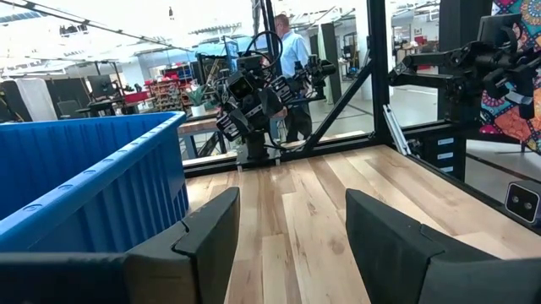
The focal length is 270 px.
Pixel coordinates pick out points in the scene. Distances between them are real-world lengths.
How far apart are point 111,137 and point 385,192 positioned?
0.567 m

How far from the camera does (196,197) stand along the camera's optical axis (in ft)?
2.106

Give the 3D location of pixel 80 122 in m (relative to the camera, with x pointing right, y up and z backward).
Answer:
(-0.397, 0.067, -0.561)

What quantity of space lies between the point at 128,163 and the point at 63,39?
5999 mm

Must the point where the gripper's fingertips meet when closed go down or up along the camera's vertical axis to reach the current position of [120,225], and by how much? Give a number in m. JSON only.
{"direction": "down", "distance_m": 0.057}

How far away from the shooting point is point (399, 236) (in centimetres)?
6.8

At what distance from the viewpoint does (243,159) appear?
0.792 meters

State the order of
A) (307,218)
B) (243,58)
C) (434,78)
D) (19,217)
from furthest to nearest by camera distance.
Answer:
(434,78)
(243,58)
(307,218)
(19,217)

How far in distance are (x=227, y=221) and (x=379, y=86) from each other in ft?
2.427

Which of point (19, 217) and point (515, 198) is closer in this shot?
point (19, 217)

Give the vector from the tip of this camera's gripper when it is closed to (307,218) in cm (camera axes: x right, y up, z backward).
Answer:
(5.0, -9.2, -36.5)

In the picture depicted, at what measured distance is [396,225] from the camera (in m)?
0.073

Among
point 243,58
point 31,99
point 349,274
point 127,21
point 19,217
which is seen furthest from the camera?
point 127,21

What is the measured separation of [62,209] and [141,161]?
0.169 metres

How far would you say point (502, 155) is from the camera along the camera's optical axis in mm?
2619

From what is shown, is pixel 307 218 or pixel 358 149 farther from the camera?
pixel 358 149

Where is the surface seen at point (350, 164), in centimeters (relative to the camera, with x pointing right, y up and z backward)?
(19.3, -2.4, -67.9)

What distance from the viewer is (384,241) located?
7.4cm

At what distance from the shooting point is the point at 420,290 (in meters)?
0.060

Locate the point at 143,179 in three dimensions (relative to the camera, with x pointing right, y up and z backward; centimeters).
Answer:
(-16.8, -3.3, -35.4)

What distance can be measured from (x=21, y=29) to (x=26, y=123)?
5.842 m

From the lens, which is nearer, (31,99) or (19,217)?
(19,217)

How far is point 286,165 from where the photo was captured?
745 mm

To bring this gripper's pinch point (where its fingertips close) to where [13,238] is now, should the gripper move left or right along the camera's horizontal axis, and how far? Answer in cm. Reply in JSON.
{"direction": "left", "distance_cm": 15.2}

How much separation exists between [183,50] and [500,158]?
5.015m

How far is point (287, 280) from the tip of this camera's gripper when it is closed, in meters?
0.270

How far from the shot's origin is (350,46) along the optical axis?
4893 mm
